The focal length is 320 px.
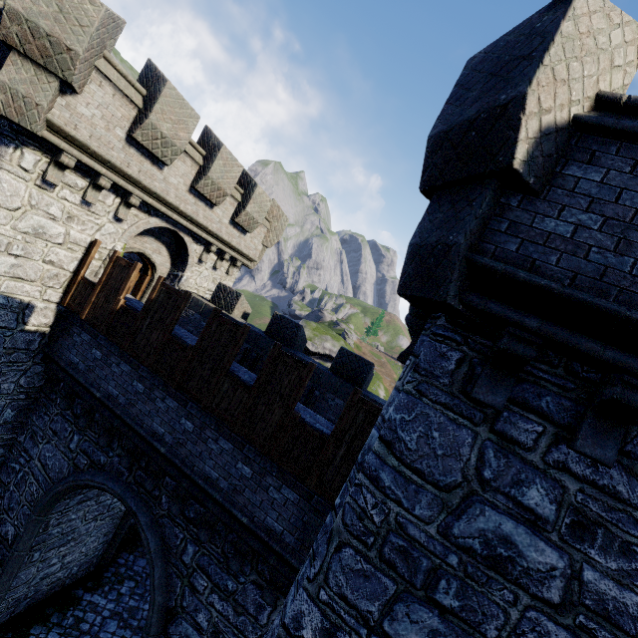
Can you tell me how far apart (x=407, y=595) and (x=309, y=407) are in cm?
737

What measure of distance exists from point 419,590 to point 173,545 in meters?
7.09

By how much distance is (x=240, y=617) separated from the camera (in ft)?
23.6

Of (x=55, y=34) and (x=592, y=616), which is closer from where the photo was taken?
(x=592, y=616)

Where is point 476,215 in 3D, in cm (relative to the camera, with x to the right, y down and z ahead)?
(163, -107, 331)

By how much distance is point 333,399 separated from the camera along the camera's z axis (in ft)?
34.6

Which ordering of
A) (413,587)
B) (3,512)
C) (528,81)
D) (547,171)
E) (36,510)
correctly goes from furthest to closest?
(3,512) → (36,510) → (413,587) → (547,171) → (528,81)

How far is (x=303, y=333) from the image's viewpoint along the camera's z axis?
1232 cm

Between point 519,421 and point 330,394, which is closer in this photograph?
point 519,421

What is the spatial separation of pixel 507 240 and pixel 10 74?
33.3ft

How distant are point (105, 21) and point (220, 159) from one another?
4430 mm

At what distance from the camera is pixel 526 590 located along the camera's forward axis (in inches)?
124

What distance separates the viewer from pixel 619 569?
9.78 ft

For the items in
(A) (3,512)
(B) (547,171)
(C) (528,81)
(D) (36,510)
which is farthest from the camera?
(A) (3,512)

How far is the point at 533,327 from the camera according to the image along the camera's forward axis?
3154mm

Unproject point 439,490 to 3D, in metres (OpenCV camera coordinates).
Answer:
(1.33, 1.91, 3.54)

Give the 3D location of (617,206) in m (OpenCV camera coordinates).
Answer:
(2.85, -1.07, 3.05)

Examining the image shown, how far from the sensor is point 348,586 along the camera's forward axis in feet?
12.0

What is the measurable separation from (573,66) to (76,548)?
695 inches

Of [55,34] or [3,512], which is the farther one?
[3,512]

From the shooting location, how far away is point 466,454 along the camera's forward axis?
11.5 ft

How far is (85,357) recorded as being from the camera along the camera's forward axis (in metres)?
9.30

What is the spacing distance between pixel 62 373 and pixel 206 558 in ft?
22.3
